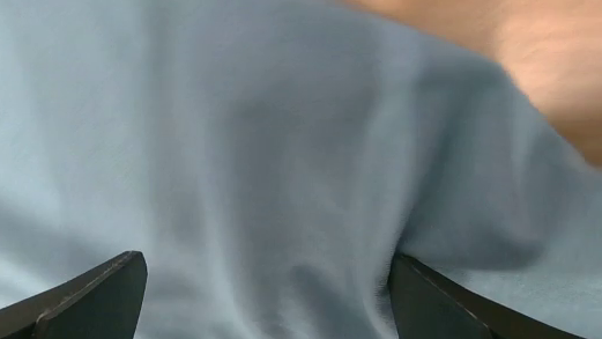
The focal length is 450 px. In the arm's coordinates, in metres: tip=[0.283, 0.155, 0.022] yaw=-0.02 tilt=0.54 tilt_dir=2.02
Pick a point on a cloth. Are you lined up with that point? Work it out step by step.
Cloth: pixel (268, 138)
Spot straight below the gripper: (269, 254)
Error right in the image ≈ -0.001 m
Error up in the image ≈ 0.041 m
Image right, in the arm's axes = (cos(yaw), sin(yaw)) = (cos(-0.02), sin(-0.02)) = (1.000, -0.020)
Image up, in the arm's axes = (-sin(yaw), cos(yaw)) = (0.020, 1.000)
Move = error right * image right + error up * image up = -0.001 * (1.000, -0.020) + 0.041 * (0.020, 1.000) = (0.000, 0.041) m
Goal = tip + move = (0.283, 0.155) + (0.000, 0.041) = (0.283, 0.196) m
Length of the move = sqrt(0.000^2 + 0.041^2) = 0.041 m
Lined up (within 0.02 m)? 0.041 >= 0.02, so no
